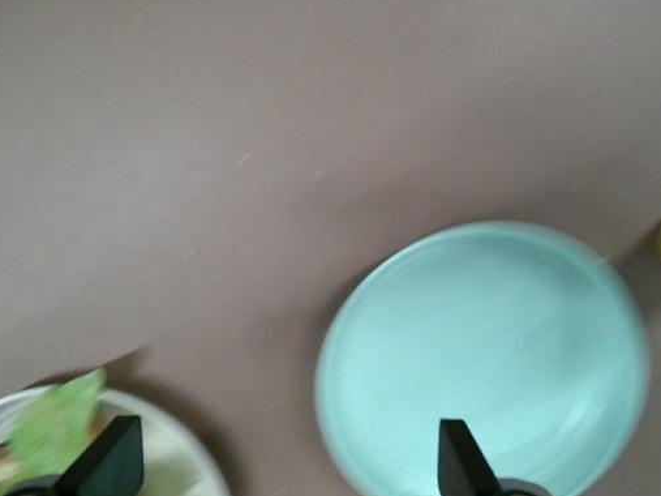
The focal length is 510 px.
depth at the spot at pixel (112, 230): 31.5 cm
the mint-green plate @ (483, 362) range from camera: 32.4 cm
the green leaf @ (58, 420) distance from lens: 29.9 cm
the spot at pixel (310, 430) depth value: 33.8 cm
Euclidean the spot at pixel (205, 202)–the spot at pixel (20, 122): 12.2 cm
the spot at pixel (210, 456) observed depth: 34.1 cm
the mint-green plate @ (483, 362) / the green leaf @ (58, 420) distance: 26.4 cm
